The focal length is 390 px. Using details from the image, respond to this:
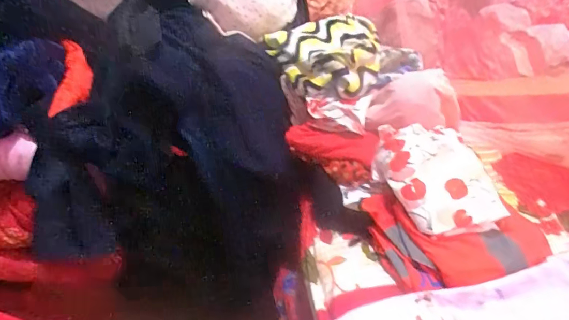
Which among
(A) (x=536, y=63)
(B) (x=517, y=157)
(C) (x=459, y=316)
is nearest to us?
(C) (x=459, y=316)

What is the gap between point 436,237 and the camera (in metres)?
0.578

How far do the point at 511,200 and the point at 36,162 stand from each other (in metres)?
0.870

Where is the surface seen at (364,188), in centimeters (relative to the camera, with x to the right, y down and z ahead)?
(13.2, 4.7, 65.3)

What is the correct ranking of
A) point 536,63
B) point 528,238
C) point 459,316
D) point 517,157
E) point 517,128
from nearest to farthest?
point 459,316 < point 528,238 < point 517,157 < point 517,128 < point 536,63

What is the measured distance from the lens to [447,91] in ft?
2.157

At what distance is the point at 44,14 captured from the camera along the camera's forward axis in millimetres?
670

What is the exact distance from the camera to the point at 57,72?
2.110 ft

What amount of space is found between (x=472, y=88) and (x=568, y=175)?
1.671 feet

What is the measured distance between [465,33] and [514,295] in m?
0.933

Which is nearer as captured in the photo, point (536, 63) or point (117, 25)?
point (117, 25)

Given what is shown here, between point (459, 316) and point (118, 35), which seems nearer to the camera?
point (459, 316)

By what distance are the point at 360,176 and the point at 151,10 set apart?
44.6 cm

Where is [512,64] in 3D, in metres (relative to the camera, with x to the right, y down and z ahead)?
(0.779, -0.324, 1.344)

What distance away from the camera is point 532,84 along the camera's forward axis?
1.348 m

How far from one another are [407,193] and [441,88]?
0.634 ft

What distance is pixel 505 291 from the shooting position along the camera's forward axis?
55.9 centimetres

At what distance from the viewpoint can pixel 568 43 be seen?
141.6 cm

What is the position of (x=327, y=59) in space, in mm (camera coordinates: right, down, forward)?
(74, -174, 682)

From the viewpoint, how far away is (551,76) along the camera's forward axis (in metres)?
1.412

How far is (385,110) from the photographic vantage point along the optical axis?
0.662m

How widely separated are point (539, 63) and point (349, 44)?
1.095 metres

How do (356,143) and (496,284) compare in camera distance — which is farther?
(356,143)
